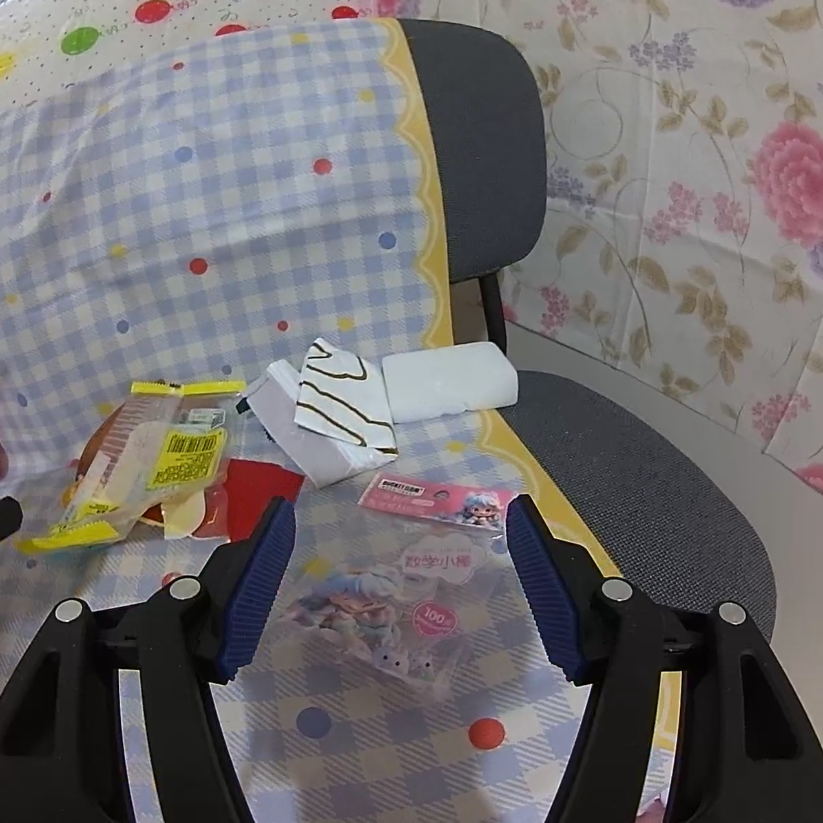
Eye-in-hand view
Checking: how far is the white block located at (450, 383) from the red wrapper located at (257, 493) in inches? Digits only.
6.6
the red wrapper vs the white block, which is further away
white block
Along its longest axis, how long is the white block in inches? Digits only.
4.0
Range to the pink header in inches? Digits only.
9.8
